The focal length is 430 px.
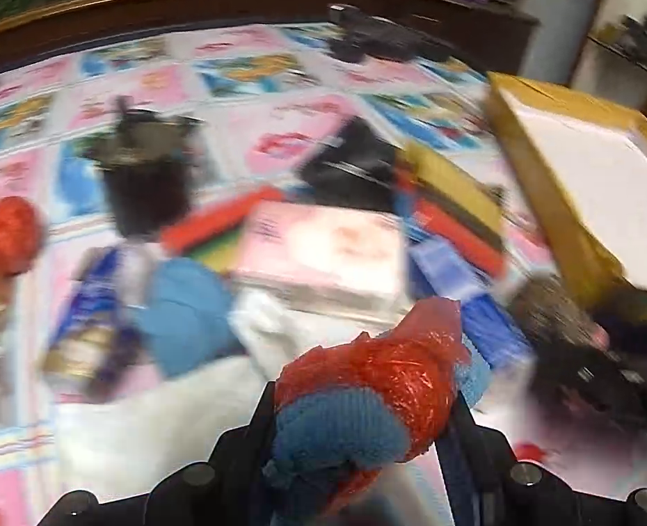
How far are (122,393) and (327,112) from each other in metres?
0.307

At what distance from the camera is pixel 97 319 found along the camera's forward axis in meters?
0.161

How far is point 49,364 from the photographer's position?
0.150 metres

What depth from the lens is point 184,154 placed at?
233 millimetres

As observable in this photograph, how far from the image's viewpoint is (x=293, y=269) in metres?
0.181

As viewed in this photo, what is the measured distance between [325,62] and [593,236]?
1.278 ft

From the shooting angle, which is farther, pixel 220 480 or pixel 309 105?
pixel 309 105

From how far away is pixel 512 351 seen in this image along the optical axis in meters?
0.150

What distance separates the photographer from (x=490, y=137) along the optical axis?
0.398 m

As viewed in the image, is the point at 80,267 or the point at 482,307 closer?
the point at 482,307

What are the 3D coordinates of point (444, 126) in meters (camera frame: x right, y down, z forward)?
(0.117, -0.136, 0.399)

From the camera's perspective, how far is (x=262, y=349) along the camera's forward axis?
0.149m

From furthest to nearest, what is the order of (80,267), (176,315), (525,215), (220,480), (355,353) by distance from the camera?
(525,215), (80,267), (176,315), (355,353), (220,480)

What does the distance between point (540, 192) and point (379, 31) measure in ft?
1.211

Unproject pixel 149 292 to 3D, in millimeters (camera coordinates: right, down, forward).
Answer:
(-73, 12, 168)

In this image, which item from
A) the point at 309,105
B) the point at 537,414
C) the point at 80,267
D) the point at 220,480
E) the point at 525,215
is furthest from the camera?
the point at 309,105

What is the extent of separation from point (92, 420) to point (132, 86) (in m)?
0.375

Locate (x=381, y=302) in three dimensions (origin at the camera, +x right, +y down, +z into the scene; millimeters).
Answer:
(24, 16, 179)

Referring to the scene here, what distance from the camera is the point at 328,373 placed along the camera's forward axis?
0.306 feet

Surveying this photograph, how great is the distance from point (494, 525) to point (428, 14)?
5.206ft

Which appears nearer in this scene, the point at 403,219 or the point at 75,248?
the point at 403,219

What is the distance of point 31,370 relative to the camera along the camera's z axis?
17.6 cm

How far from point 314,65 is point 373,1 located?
1019 millimetres
